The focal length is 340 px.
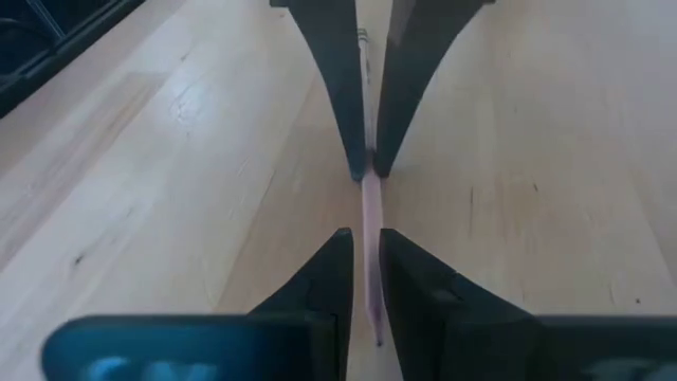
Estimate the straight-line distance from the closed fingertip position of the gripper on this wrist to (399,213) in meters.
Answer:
0.024

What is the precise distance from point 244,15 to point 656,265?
276 millimetres

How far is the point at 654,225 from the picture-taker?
0.114 metres

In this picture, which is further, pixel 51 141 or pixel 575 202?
pixel 51 141

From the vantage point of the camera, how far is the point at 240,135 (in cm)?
16.5

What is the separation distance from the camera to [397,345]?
87mm

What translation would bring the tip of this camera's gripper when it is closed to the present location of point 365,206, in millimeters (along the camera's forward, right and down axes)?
(21, 0, -12)

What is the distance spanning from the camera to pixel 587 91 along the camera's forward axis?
0.160 metres

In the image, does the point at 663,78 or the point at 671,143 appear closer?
the point at 671,143

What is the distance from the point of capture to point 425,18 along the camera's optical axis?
9.9 cm

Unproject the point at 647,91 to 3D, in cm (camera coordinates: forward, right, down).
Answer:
(15.5, 14.4, -4.6)

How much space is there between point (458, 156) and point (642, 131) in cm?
7.8

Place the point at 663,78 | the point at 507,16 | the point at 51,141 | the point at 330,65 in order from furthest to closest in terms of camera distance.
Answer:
the point at 507,16 → the point at 51,141 → the point at 663,78 → the point at 330,65

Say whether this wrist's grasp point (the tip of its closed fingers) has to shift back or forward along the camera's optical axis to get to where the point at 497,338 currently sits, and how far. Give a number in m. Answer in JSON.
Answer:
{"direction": "back", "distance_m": 0.067}

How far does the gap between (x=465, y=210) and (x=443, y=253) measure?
0.021 m

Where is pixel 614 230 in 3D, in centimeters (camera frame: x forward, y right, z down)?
(11.4, 9.4, 1.3)

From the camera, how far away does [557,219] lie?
11.9 centimetres

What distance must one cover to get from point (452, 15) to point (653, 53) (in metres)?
0.149

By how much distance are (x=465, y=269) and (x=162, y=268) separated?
106 millimetres

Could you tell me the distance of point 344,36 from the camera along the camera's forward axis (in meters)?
0.102

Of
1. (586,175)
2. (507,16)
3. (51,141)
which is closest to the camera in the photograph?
(586,175)

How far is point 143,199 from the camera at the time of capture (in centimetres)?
14.4

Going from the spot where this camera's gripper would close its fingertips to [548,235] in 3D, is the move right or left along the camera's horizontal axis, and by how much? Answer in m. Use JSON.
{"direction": "right", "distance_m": 0.062}

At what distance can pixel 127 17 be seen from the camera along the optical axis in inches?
11.04

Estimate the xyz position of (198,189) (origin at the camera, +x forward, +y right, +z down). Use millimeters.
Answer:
(145, -60, 0)

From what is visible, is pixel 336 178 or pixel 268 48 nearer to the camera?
pixel 336 178

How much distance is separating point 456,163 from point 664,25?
15.9 cm
